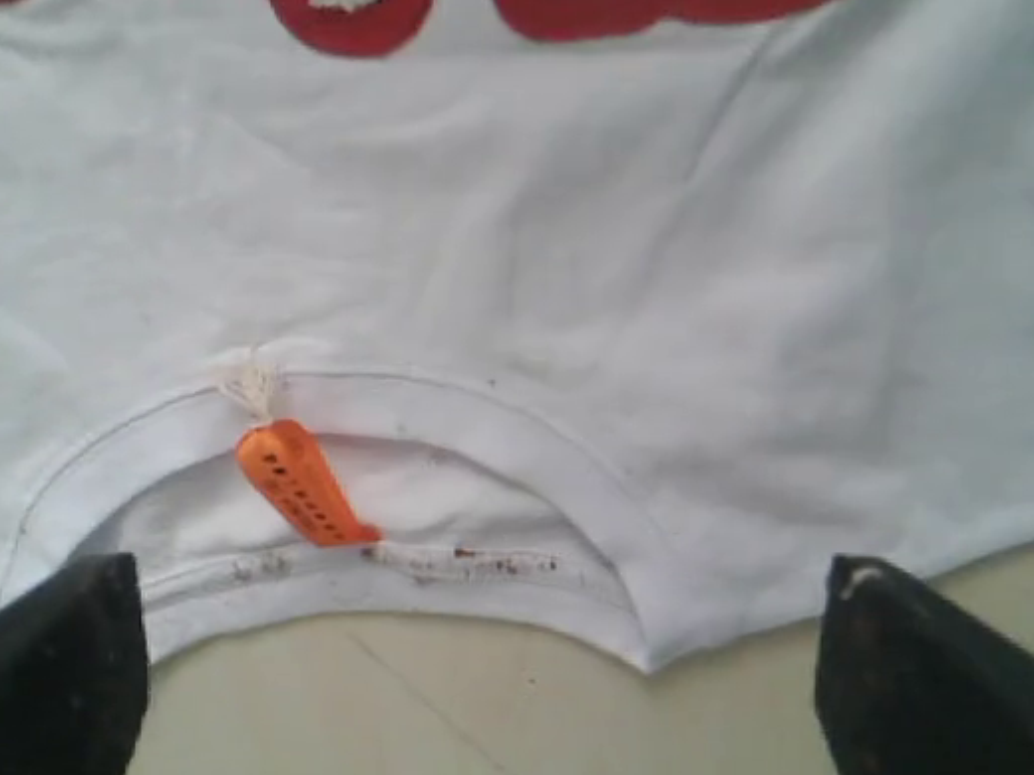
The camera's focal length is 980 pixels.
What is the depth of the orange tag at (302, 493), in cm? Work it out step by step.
Physical span ≈ 1.7 cm
Endpoints: (278, 510), (333, 473)
Span in the image = sqrt((333 - 278)^2 + (510 - 473)^2) = 66 px
Distance = focal length * physical span / span in the image = 980 * 1.7 / 66 = 25.2 cm
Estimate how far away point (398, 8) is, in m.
0.222
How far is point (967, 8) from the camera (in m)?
0.211
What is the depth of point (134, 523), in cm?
28.0
